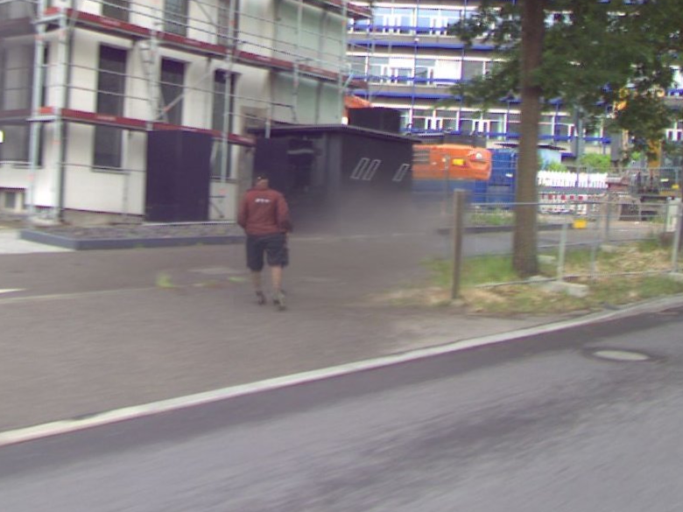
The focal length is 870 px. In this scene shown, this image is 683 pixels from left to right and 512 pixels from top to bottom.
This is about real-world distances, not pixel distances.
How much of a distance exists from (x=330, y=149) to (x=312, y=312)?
515 inches

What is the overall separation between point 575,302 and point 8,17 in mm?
13018

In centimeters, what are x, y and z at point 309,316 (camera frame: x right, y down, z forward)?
(-35, 60, 923)

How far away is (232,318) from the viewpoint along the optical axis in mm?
8799

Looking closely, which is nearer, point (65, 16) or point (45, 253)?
point (45, 253)

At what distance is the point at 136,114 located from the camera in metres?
19.7

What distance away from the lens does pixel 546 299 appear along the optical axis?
37.3ft

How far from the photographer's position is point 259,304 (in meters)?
9.63

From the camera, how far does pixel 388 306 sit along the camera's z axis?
10.2 m

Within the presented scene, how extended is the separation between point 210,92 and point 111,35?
137 inches

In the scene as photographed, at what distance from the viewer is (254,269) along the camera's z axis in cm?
1200

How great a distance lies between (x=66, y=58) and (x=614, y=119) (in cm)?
1322

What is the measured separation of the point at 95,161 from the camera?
18973 mm

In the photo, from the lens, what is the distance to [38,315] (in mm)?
7918

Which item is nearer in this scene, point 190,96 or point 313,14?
point 190,96

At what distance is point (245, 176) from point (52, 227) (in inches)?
276

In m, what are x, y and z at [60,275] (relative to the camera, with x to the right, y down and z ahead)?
(-3.40, 0.26, 10.23)

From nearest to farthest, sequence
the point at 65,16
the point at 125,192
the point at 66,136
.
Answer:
the point at 65,16
the point at 66,136
the point at 125,192

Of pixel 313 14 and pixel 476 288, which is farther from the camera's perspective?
pixel 313 14

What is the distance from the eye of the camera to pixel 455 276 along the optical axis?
12697 millimetres

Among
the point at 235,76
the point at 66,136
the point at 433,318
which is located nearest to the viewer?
the point at 433,318

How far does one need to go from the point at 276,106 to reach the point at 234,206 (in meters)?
2.89

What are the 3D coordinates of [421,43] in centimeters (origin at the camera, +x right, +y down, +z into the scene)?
(604, -1588, 6905)
